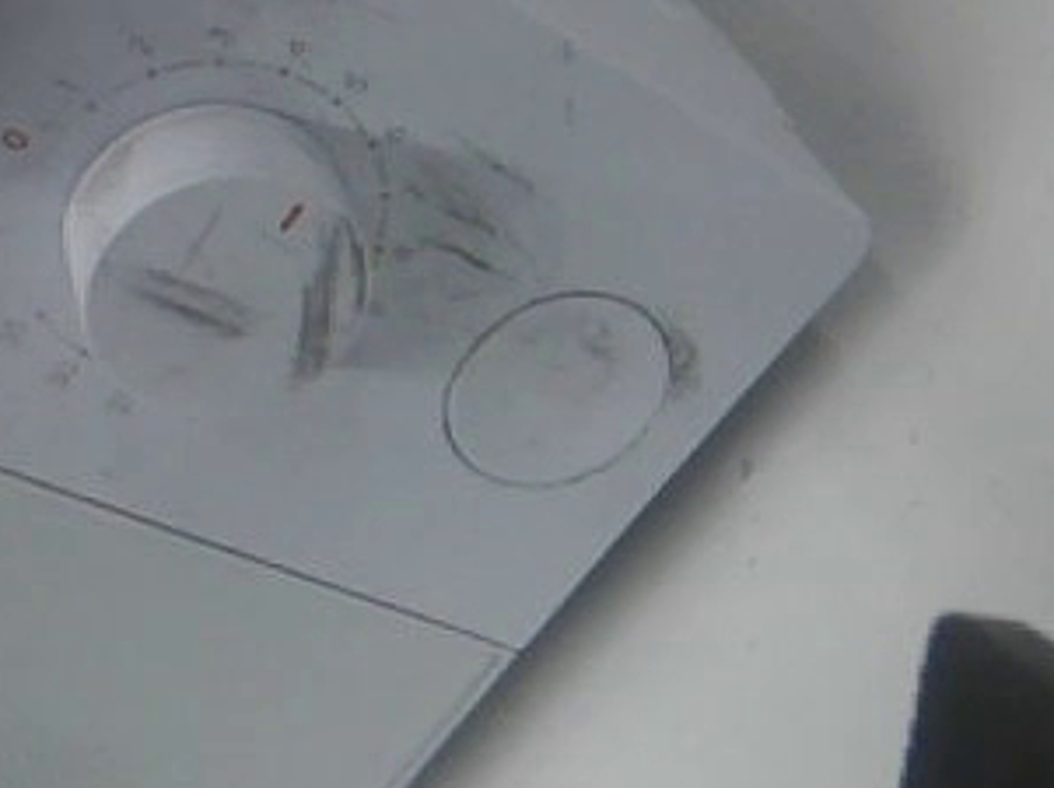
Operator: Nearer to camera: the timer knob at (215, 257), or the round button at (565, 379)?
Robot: timer knob
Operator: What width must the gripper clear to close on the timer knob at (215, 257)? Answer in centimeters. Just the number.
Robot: 4
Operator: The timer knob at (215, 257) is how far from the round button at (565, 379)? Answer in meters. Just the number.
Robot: 0.07
